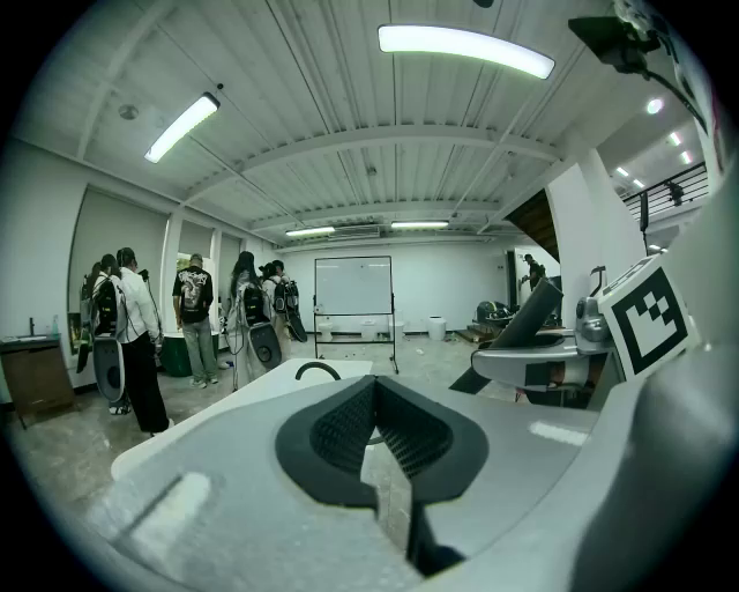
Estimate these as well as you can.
<question>The surface at (288, 308) or the surface at (419, 365), farther from camera?</question>
<answer>The surface at (419, 365).</answer>
<question>The surface at (265, 170) or the surface at (423, 260), farther from camera?</question>
<answer>The surface at (423, 260).</answer>
<question>The surface at (415, 139) or the surface at (486, 269), farther from camera?</question>
<answer>The surface at (486, 269).</answer>
<question>Tell me the distance from the viewpoint to the surface at (413, 376). Answer in m.</question>
<answer>2.15 meters.</answer>
